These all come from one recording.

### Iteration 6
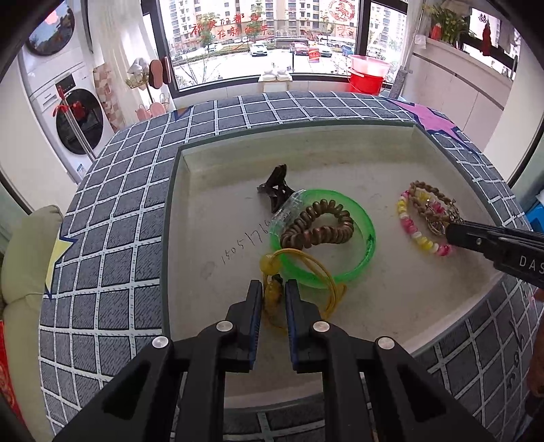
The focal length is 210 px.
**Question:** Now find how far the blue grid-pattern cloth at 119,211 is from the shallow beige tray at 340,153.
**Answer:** 245 mm

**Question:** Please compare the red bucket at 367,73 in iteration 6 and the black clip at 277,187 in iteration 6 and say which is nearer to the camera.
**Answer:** the black clip

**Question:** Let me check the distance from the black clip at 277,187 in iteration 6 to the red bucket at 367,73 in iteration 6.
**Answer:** 1825 mm


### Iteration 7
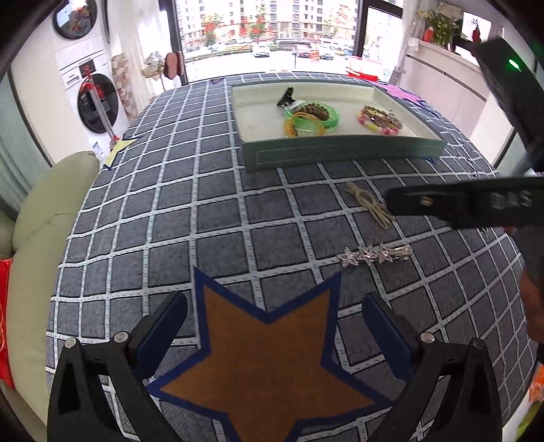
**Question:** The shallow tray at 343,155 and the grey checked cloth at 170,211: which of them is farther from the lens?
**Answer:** the shallow tray

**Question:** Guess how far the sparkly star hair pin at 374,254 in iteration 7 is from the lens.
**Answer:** 143 mm

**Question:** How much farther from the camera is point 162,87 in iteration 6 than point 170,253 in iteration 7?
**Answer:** 1068 mm

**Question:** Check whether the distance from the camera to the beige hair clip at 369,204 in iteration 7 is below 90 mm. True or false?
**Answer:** false

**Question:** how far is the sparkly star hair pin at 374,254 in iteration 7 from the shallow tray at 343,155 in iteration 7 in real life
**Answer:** 116 mm

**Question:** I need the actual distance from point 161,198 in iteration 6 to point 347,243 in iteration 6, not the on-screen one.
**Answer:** 175 mm

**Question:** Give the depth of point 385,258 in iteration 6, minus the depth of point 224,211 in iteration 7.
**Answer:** -34 mm

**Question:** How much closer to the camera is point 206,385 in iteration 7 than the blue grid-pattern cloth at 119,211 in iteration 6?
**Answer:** 81 mm

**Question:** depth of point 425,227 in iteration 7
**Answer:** 162 mm

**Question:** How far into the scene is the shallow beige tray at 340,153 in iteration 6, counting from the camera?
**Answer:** 203 mm

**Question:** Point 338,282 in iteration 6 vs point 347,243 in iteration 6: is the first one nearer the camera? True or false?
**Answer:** true

